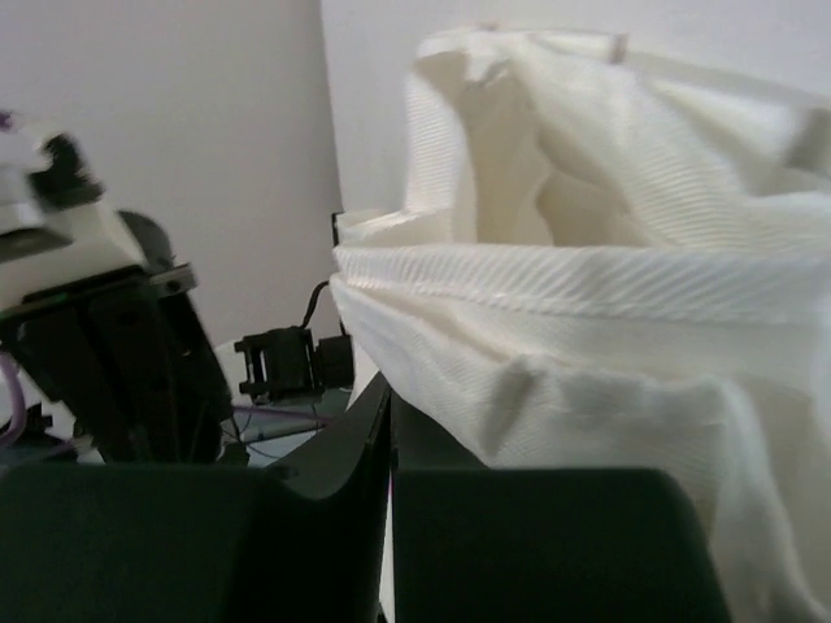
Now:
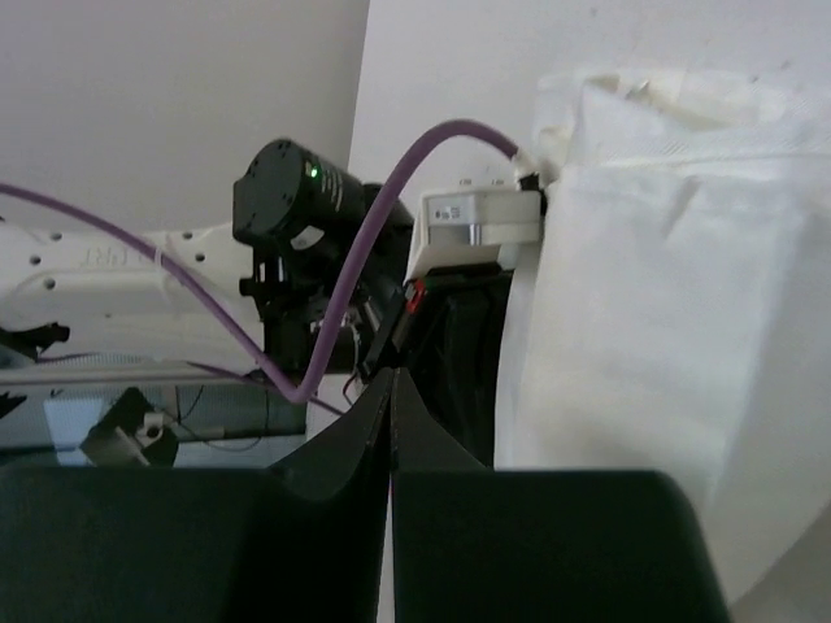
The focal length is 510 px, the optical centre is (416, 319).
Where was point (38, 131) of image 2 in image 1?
hidden
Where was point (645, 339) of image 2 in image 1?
hidden
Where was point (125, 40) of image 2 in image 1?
[89, 81]
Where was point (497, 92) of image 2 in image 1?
[403, 65]
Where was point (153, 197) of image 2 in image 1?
hidden
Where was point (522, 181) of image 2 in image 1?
moved
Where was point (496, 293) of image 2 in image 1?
hidden
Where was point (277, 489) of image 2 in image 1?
on the gripper
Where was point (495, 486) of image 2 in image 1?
on the gripper
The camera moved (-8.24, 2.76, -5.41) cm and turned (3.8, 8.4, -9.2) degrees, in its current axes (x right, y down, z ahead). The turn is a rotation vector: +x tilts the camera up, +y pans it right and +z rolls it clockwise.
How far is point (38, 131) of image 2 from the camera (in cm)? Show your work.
In image 1: hidden, so can't triangulate
Estimated depth ~ 69.9 cm
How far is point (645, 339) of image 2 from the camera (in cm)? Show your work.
In image 1: hidden, so can't triangulate
Estimated depth ~ 15.4 cm
